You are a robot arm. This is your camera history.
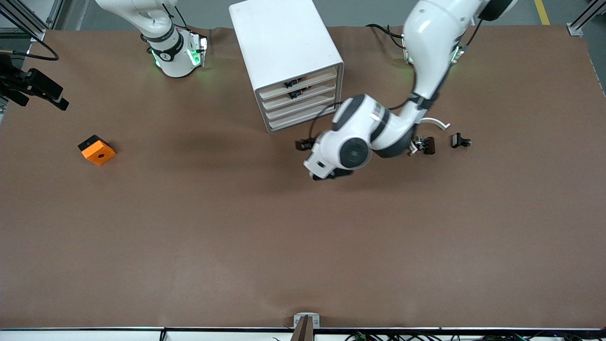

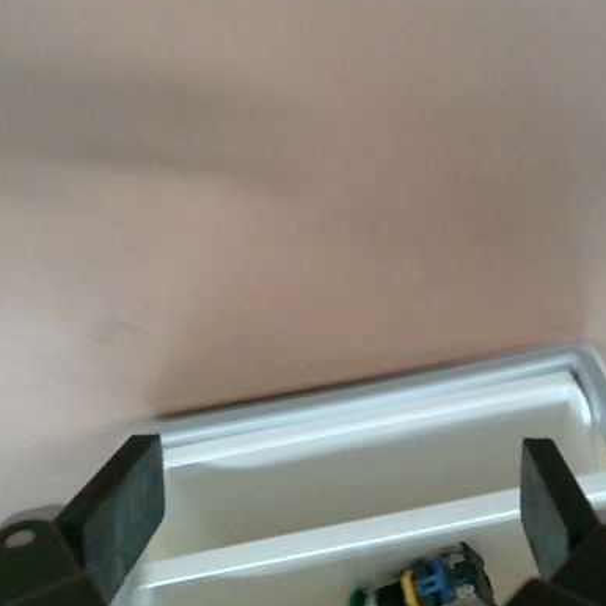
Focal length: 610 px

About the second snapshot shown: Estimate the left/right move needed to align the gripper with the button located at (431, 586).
38 mm to the right

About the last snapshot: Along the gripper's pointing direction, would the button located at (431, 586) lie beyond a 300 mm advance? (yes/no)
No

